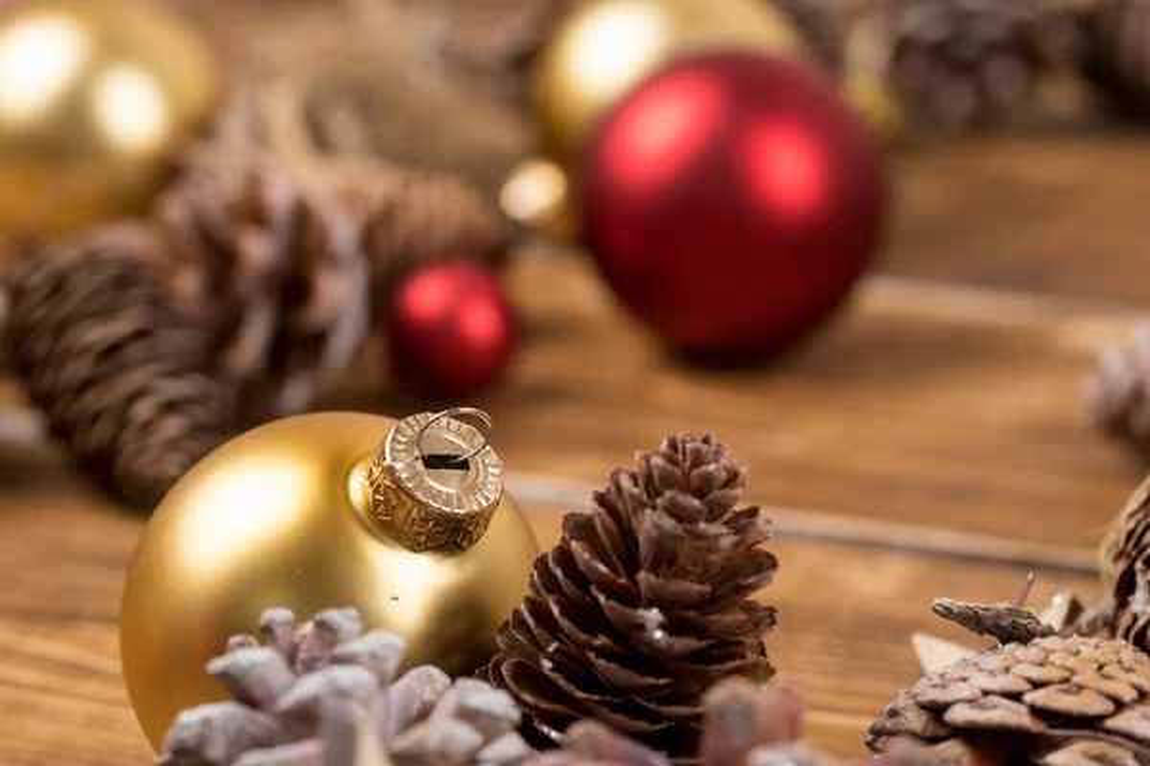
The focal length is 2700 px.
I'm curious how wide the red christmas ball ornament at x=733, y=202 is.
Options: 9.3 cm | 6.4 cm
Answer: 6.4 cm
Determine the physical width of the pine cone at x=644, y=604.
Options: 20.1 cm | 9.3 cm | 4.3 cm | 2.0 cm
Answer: 4.3 cm
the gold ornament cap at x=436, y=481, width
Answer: 1.8 cm.
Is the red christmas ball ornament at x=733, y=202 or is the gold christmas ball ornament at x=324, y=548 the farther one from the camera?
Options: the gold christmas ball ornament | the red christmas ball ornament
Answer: the red christmas ball ornament
